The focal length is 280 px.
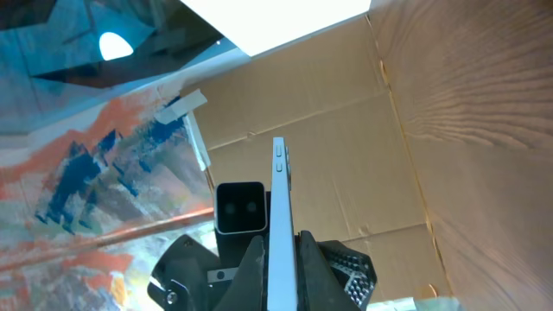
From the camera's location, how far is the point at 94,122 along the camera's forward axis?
3.131 ft

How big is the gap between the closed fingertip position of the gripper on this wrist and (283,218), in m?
0.013

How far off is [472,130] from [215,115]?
665 millimetres

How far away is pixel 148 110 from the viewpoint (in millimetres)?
915

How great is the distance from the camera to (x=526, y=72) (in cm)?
23.3

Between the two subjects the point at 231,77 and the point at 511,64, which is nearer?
the point at 511,64

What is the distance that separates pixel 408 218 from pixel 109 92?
38.50 inches

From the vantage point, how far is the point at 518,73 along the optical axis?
9.58 inches

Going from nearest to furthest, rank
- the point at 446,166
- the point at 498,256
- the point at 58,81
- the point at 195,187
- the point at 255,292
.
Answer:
the point at 255,292
the point at 498,256
the point at 446,166
the point at 58,81
the point at 195,187

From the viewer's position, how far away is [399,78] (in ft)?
2.067

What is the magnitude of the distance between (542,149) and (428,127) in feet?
0.990

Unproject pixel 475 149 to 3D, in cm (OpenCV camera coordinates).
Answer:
(26.7, -0.7, 36.7)

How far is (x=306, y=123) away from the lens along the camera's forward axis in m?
0.802

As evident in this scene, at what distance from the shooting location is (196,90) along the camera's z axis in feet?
2.811

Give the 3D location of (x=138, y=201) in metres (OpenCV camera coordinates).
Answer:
(-0.466, 0.164, 0.962)

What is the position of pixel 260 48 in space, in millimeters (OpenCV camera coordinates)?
(-37, -294, 781)

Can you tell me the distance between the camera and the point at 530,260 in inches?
12.44

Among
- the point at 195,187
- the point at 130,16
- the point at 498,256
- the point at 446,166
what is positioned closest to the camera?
the point at 498,256

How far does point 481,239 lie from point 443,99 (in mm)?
229

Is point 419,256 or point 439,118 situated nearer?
point 439,118

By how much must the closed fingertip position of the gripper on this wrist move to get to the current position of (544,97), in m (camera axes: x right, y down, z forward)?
(0.216, -0.080, 0.127)

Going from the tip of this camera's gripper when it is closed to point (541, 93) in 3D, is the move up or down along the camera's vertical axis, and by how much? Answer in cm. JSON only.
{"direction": "up", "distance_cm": 8.4}

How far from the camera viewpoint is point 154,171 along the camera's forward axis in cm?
93.1

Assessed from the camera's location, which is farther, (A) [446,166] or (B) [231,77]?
(B) [231,77]

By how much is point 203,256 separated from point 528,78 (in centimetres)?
33.2

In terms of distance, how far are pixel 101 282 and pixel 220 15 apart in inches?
41.50

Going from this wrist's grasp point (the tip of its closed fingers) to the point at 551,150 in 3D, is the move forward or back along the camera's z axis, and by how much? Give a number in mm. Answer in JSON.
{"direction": "forward", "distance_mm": 138}
